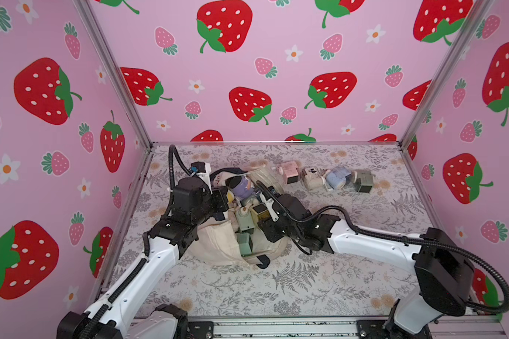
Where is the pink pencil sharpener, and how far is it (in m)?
(290, 168), 1.076 m
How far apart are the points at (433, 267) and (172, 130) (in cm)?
109.6
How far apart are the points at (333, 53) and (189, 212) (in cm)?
74.7
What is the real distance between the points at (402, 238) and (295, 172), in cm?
59.5
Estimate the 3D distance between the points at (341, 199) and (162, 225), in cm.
70.3
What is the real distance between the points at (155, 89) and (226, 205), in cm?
62.6
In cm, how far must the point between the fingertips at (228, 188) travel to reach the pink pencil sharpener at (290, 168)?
34.3
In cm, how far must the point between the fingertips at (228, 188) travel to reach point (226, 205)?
10.8
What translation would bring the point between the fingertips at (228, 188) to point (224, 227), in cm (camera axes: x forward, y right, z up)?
-6.8, -0.2, -10.4
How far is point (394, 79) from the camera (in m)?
1.034
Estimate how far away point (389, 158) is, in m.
1.191
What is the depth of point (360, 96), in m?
1.093
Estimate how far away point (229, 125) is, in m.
1.188
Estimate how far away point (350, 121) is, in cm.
119.7
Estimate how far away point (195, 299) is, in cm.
82.2
